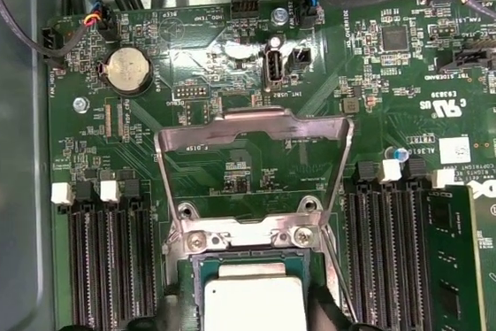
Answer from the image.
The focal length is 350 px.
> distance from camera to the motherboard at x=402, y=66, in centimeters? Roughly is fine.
16 cm
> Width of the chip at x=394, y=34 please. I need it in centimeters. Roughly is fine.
1 cm
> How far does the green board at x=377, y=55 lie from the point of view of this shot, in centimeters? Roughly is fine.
16 cm
